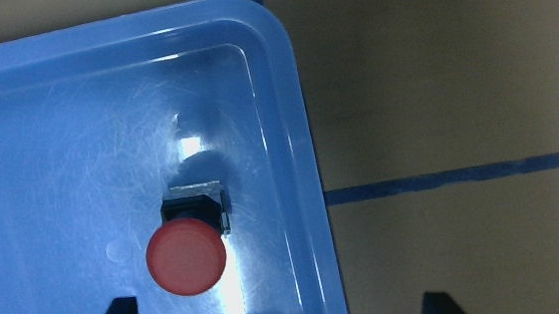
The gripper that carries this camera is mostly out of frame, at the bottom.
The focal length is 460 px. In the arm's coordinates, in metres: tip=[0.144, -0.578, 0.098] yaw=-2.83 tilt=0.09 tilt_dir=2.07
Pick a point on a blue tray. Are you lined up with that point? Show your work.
Blue tray: pixel (55, 136)
Spot straight below the gripper: (258, 199)
Offset right in the image ≈ -0.114 m
Offset up in the image ≈ 0.040 m
Image right, in the arm's axes = (cos(yaw), sin(yaw)) = (cos(-2.83), sin(-2.83)) = (-0.952, -0.307)
Image up, in the arm's axes = (-sin(yaw), cos(yaw)) = (0.307, -0.952)
Move = offset right · image right + offset up · image up = -0.114 · (-0.952, -0.307) + 0.040 · (0.307, -0.952) = (0.121, -0.003) m
New position = tip + move = (0.144, -0.578) + (0.121, -0.003) = (0.265, -0.581) m
Distance to move = √(0.121² + (-0.003)²) = 0.121 m
Lined up (within 0.02 m)? 0.121 ≥ 0.02, so no
